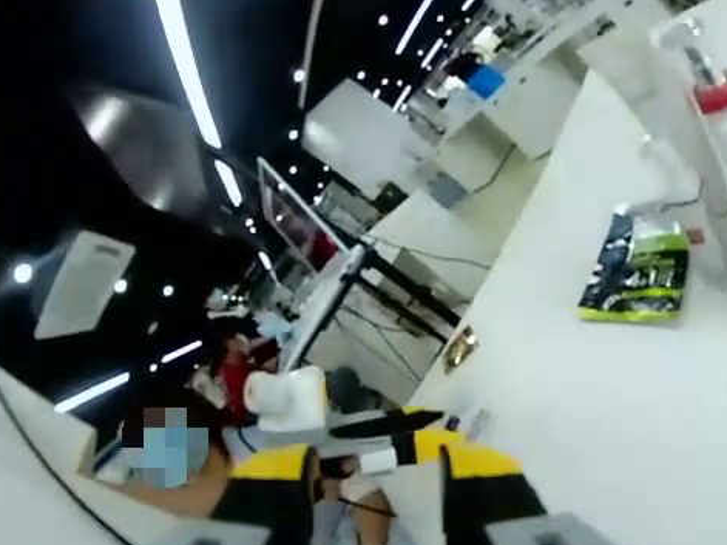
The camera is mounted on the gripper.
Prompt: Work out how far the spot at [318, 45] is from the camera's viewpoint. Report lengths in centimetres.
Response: 333

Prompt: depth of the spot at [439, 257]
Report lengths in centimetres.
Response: 197

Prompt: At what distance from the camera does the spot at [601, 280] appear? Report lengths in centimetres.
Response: 26

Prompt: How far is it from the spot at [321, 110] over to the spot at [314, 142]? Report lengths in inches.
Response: 20

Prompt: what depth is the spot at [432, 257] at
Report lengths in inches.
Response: 77

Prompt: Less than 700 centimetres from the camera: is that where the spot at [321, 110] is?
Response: Yes.

